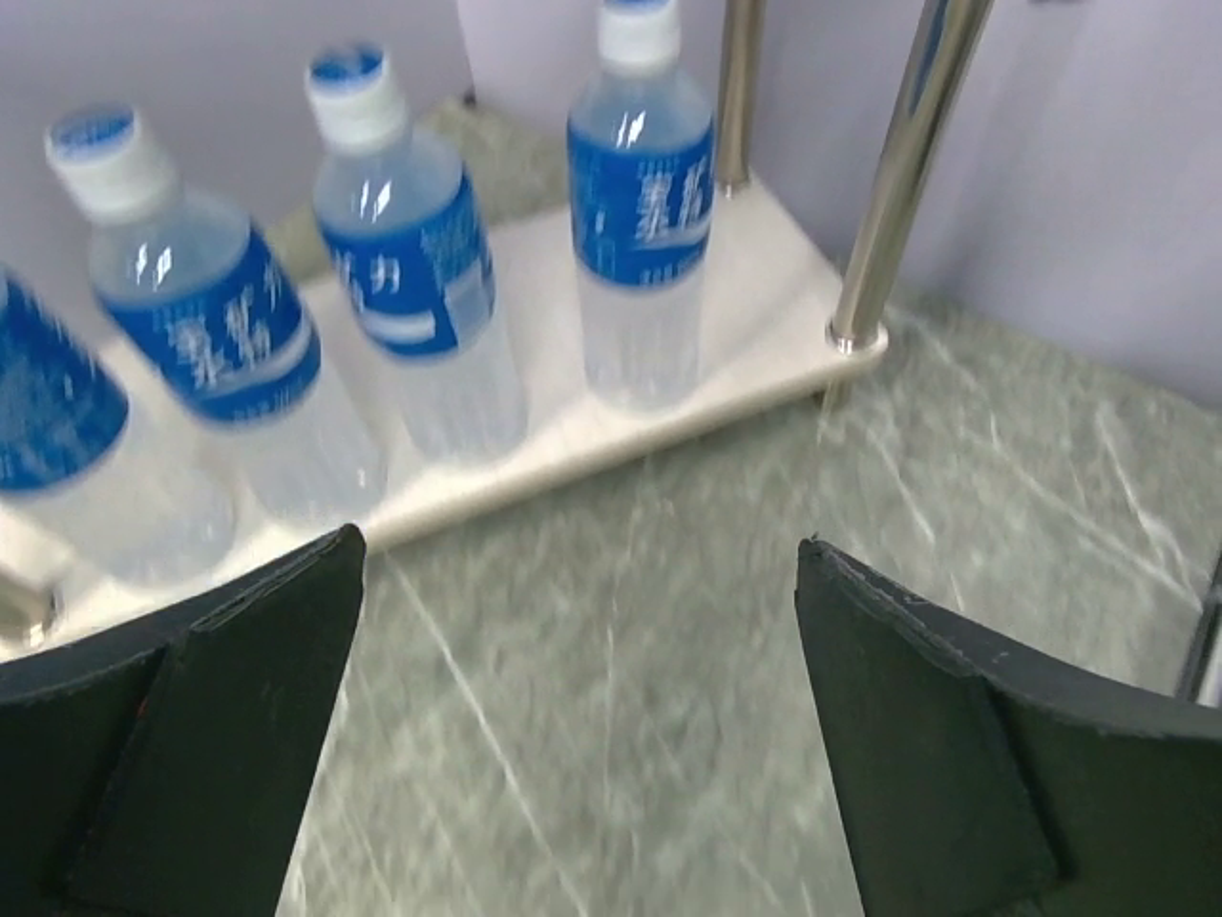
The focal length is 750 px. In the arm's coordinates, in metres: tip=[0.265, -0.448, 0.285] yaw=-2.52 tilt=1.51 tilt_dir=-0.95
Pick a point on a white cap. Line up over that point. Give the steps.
White cap: pixel (111, 167)
Going straight down, the gripper lands at: (612, 820)
Offset right in the picture ≈ -0.146 m
Offset up in the picture ≈ 0.131 m
Picture right, in the arm's axes = (cos(yaw), sin(yaw)) = (cos(-2.52), sin(-2.52)) = (-0.813, -0.582)
Picture up, in the arm's axes = (-sin(yaw), cos(yaw)) = (0.582, -0.813)
Move = offset right × picture right + offset up × picture up = -0.146 × (-0.813, -0.582) + 0.131 × (0.582, -0.813) = (0.195, -0.022) m
Goal = tip + move = (0.265, -0.448) + (0.195, -0.022) = (0.460, -0.470) m
Length of the move = √(0.195² + (-0.022)²) = 0.196 m
Already lined up (within 0.02 m)? 0.196 ≥ 0.02, so no
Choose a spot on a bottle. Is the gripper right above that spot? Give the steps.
Bottle: pixel (401, 228)
Going straight down, the gripper lands at: (612, 820)
Offset right in the picture ≈ -0.071 m
Offset up in the picture ≈ 0.153 m
Picture right, in the arm's axes = (cos(yaw), sin(yaw)) = (cos(-2.52), sin(-2.52)) = (-0.813, -0.582)
Picture up, in the arm's axes = (-sin(yaw), cos(yaw)) = (0.582, -0.813)
Move = offset right × picture right + offset up × picture up = -0.071 × (-0.813, -0.582) + 0.153 × (0.582, -0.813) = (0.147, -0.083) m
Goal = tip + move = (0.265, -0.448) + (0.147, -0.083) = (0.412, -0.531) m
Length of the move = √(0.147² + (-0.083)²) = 0.169 m
Lined up (within 0.02 m)? 0.169 ≥ 0.02, so no
